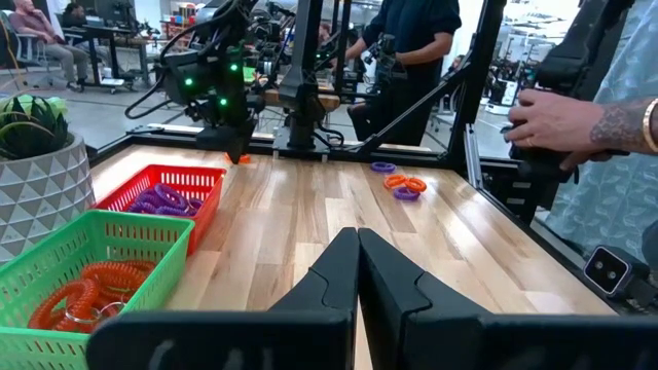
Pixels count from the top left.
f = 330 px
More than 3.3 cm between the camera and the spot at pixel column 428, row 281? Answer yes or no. Yes.
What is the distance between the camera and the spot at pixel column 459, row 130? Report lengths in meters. Approx. 0.766 m.
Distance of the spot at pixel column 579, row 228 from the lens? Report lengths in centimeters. Approx. 251.4 cm.
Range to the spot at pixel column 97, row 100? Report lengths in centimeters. Approx. 370.1 cm.
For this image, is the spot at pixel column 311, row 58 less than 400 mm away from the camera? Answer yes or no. No.
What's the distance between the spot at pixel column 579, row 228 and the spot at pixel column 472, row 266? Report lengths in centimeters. Approx. 270.5 cm.
